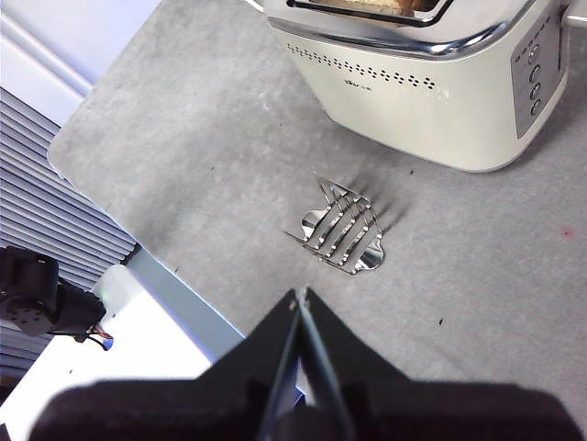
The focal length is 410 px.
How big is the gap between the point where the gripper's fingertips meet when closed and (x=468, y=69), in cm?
24.0

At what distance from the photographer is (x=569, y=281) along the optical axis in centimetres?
34.3

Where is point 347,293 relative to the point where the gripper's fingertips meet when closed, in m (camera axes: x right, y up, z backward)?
(0.047, -0.048, -0.307)

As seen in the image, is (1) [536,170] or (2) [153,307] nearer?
(1) [536,170]

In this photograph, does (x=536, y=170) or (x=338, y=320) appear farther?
(x=536, y=170)

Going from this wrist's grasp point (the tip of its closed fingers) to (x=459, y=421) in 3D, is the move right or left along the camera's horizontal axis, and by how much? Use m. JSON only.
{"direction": "right", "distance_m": 0.019}

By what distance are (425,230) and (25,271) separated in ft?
1.448

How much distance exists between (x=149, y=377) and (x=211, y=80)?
1.560 ft

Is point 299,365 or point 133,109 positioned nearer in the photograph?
point 299,365

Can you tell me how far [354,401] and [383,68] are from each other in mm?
308

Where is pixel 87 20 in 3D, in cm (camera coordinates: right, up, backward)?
(-64.4, 60.0, -125.3)

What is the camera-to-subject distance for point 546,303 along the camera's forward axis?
1.130ft

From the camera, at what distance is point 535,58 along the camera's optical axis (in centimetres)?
31.0

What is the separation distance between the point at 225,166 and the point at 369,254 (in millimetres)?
270

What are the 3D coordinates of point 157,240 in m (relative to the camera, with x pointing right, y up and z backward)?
(-0.208, -0.031, -0.600)

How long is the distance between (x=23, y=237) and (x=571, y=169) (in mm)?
1598

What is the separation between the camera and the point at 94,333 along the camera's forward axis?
0.578 metres

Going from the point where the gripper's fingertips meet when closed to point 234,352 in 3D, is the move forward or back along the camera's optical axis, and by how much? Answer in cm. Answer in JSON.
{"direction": "back", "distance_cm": 3.4}

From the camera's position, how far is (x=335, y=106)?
0.460 metres

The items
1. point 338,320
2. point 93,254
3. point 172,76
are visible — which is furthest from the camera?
point 93,254

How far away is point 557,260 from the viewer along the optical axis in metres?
0.354

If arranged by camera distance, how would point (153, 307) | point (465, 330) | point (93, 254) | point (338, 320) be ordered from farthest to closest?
point (93, 254)
point (153, 307)
point (465, 330)
point (338, 320)

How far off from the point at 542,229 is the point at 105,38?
1.382 meters

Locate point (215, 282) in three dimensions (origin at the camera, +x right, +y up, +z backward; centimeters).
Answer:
(-10.7, -7.9, -51.9)

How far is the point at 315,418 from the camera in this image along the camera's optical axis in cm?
7.1

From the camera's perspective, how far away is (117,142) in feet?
2.493

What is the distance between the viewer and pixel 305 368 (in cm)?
11.6
